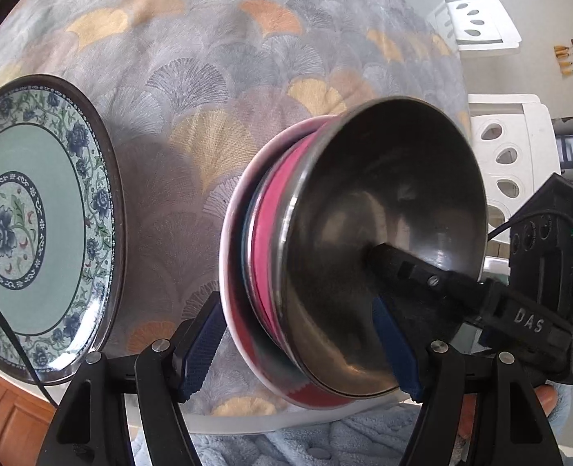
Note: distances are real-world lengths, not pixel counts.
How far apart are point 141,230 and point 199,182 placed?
0.04m

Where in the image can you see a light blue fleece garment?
[301, 455]

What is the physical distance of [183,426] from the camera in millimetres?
47

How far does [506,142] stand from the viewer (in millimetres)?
304

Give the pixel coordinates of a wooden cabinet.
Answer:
(3, 419)

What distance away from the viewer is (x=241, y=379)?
0.16 metres

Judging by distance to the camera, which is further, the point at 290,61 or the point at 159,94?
the point at 290,61

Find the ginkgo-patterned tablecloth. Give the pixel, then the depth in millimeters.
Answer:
(203,79), 129 millimeters

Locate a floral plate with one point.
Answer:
(35, 226)

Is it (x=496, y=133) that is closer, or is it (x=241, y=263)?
(x=241, y=263)

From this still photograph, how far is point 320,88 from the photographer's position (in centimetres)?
16.7

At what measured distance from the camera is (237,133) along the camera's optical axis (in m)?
0.14

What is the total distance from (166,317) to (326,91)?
0.19 m

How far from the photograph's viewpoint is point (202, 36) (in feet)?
0.41

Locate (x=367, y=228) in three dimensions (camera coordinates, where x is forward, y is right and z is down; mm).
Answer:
(143, 48, -3)

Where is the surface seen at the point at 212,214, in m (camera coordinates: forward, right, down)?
(0.141, -0.042, -0.010)

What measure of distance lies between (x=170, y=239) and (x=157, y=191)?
0.092ft

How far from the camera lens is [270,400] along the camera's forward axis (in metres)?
0.17

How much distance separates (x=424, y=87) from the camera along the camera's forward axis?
0.23 metres

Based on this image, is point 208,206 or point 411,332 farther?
point 208,206

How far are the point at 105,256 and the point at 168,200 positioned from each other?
0.05 meters
